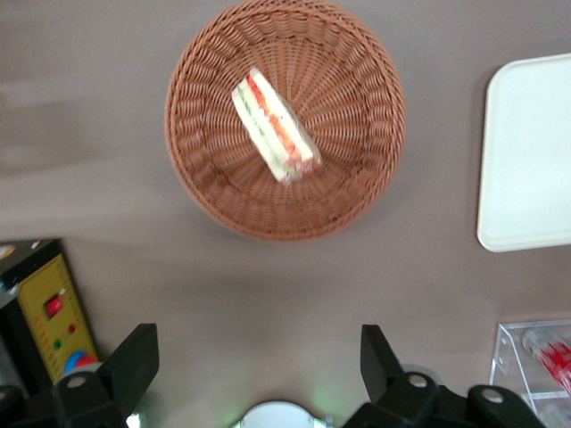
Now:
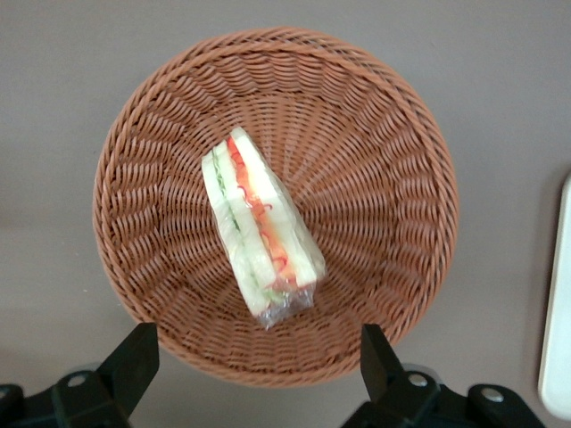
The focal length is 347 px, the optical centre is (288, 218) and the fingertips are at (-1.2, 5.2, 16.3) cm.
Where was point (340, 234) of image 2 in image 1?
[330, 136]
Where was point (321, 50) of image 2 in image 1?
[304, 7]
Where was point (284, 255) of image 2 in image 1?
[292, 145]
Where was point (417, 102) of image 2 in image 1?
[372, 37]
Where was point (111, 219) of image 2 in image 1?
[178, 141]
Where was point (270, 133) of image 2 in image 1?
[275, 69]
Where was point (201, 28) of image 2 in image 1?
out of view
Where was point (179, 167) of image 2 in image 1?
[215, 100]
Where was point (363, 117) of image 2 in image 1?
[339, 50]
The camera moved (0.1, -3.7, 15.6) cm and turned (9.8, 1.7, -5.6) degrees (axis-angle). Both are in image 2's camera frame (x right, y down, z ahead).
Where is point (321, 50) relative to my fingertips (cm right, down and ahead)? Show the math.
Match in image 1: (304, 7)
Lens distortion: small
With the camera's turn undone = (304, 7) rotated by (-9.8, -1.7, 5.6) degrees = (309, 83)
Parallax in y = 83 - 50 = 33 px
Pixels from centre = 83 - 218 = -135 px
Depth = (focal length × move down - pixels from centre × move ahead) / parallax = (347 × (-3.7) - (-135) × 15.6) / 33 = (-1283.9 - (-2106)) / 33 = 822.1 / 33 = 24.9 cm
Right of the camera = (x - centre x) × depth / focal length = (321 - 288) × 24.9 / 347 = 2.4 cm
Down from the camera = (y - centre y) × depth / focal length = (50 - 218) × 24.9 / 347 = -12.1 cm
Offset = (right, down, depth) - fingertips = (2.4, -12.1, 24.9) - (-1.2, 5.2, 16.3) = (3.6, -17.3, 8.6) cm
Between the fingers? no
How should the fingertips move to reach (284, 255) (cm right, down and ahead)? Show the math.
Match in image 1: (292, 145)
Lens distortion: small
With the camera's turn undone = (292, 145) rotated by (-9.8, -1.7, 5.6) degrees = (286, 206)
Parallax in y = 206 - 255 = -49 px
Pixels from centre = 206 - 218 = -12 px
Depth = (focal length × move down - pixels from centre × move ahead) / parallax = (347 × (-3.7) - (-12) × 15.6) / (-49) = (-1283.9 - (-187.2)) / (-49) = -1096.7 / (-49) = 22.4 cm
Right of the camera = (x - centre x) × depth / focal length = (284 - 288) × 22.4 / 347 = -0.3 cm
Down from the camera = (y - centre y) × depth / focal length = (255 - 218) × 22.4 / 347 = 2.4 cm
Offset = (right, down, depth) - fingertips = (-0.3, 2.4, 22.4) - (-1.2, 5.2, 16.3) = (0.9, -2.8, 6.1) cm
Between the fingers? no
